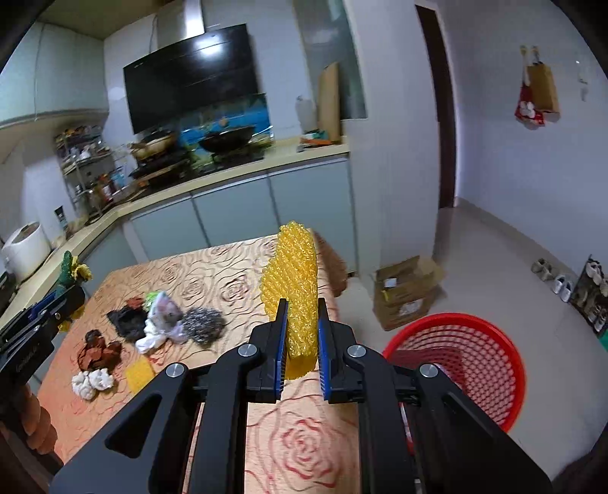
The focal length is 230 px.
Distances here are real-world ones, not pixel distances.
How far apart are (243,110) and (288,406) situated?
1540mm

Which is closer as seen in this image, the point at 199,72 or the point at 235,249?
the point at 235,249

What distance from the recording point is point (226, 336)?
12.29 inches

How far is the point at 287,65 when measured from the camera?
1162 millimetres

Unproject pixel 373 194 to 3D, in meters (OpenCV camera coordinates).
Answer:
(0.286, -0.223, 0.899)

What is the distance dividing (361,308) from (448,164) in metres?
1.63

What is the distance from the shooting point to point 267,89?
48.15 inches

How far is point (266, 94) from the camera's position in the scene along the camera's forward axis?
1241 mm

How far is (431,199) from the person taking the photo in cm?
89.4

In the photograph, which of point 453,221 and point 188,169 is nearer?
point 188,169

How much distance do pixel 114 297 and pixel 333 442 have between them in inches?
22.70

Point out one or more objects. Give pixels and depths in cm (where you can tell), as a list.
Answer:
- yellow ribbed sponge (294, 281): 11.2 cm
- flat yellow cloth (138, 374): 23.6 cm
- red mesh basket (474, 364)
- rose-patterned table (212, 273): 46.0 cm

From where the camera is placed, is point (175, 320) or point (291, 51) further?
point (291, 51)

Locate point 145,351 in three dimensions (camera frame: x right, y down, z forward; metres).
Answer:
(-0.243, 0.158, 0.277)

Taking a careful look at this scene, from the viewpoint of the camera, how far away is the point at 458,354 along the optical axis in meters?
0.28

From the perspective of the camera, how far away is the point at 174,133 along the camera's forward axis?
1050 mm

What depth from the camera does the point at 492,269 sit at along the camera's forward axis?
115.0cm

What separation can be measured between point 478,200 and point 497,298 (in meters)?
1.15
